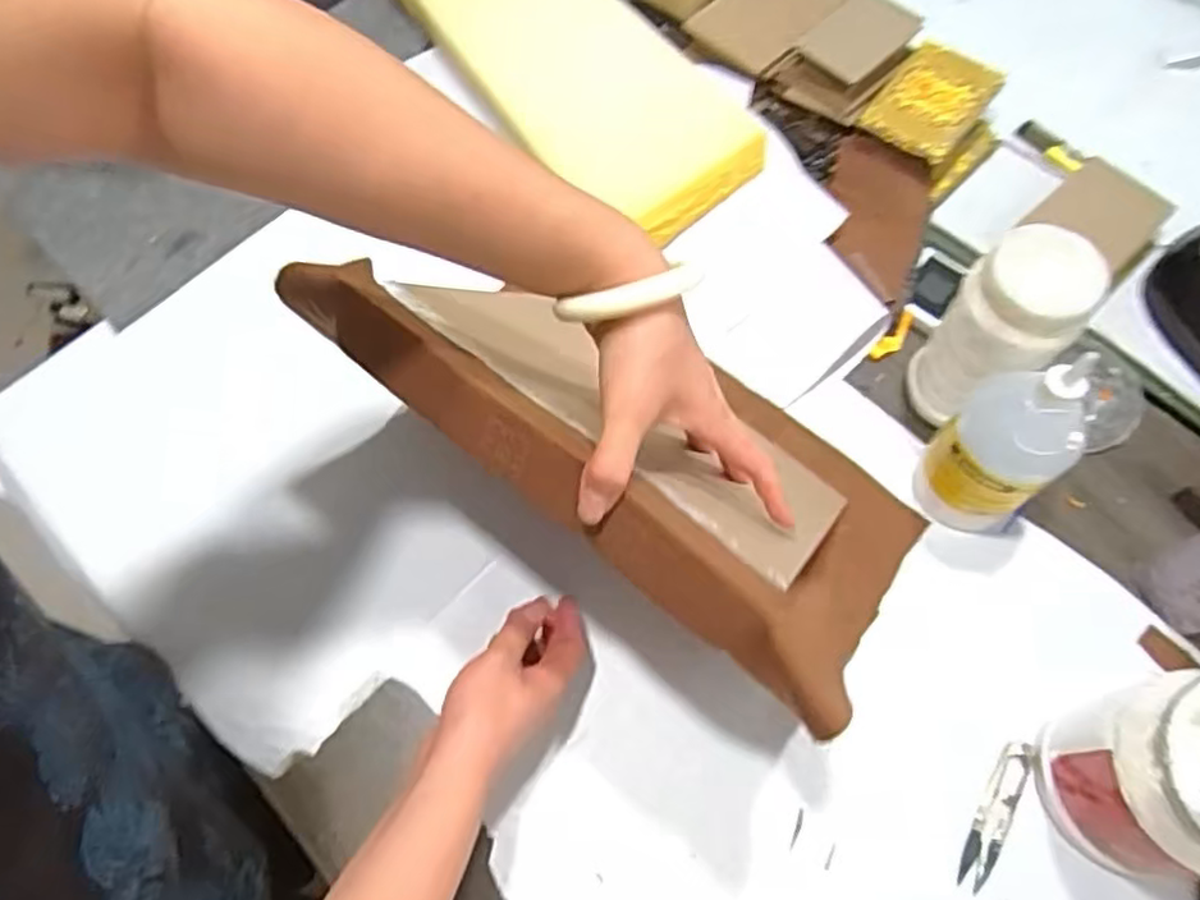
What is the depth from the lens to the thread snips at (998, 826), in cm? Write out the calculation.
Edges: (1030, 743), (972, 894)
True size parallel to the image plane ≈ 11.4 cm
Size in pixels = sqrt((1030 - 972)^2 + (894 - 743)^2) = 162 px
Focal length ≈ 800 px
Distance = focal length * true size / size in pixels = 800 * 11.4 / 162 = 56.3 cm
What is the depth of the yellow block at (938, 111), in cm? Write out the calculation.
Edges: (966, 55), (895, 148)
True size parallel to the image plane ≈ 10.8 cm
Size in pixels = sqrt((966 - 895)^2 + (148 - 55)^2) = 117 px
Distance = focal length * true size / size in pixels = 800 * 10.8 / 117 = 73.8 cm
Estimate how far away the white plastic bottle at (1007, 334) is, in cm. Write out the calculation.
Edges: (1088, 240), (916, 412)
True size parallel to the image plane ≈ 18.4 cm
Size in pixels = sqrt((1088 - 916)^2 + (412 - 240)^2) = 243 px
Distance = focal length * true size / size in pixels = 800 * 18.4 / 243 = 60.6 cm
